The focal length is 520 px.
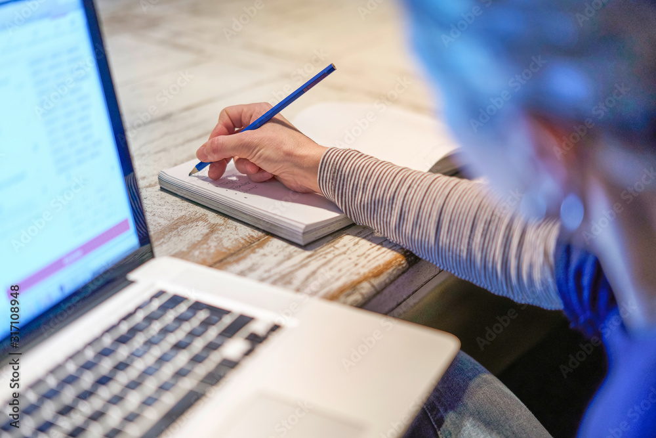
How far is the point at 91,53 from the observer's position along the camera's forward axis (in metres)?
0.50

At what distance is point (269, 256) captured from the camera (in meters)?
0.61

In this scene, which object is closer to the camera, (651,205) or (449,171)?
(651,205)

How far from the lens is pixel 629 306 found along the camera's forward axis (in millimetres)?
481

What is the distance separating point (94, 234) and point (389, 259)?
1.05 ft

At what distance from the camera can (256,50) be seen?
1.38 m

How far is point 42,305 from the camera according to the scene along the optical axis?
50 centimetres

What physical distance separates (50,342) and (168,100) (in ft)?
2.29

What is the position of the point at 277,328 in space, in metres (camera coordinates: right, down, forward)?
(-0.05, 0.11, 0.50)

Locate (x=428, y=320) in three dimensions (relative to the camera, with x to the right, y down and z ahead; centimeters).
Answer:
(20, 20, 103)

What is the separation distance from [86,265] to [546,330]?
1.18 m

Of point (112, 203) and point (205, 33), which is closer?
point (112, 203)

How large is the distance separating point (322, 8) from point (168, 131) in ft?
3.36

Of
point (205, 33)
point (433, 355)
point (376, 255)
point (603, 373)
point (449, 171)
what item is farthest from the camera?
point (205, 33)

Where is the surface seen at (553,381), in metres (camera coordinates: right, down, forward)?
(0.55, 0.39, 1.27)

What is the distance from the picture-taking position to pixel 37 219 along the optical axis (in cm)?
48

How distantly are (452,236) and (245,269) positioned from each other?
0.23 meters

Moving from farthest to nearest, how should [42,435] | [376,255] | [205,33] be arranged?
[205,33]
[376,255]
[42,435]

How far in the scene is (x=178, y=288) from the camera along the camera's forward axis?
0.54 m

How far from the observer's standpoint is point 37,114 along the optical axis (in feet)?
1.53

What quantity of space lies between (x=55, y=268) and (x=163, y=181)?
0.91 ft

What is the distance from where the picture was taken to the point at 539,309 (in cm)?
128

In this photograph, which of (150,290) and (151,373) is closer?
(151,373)
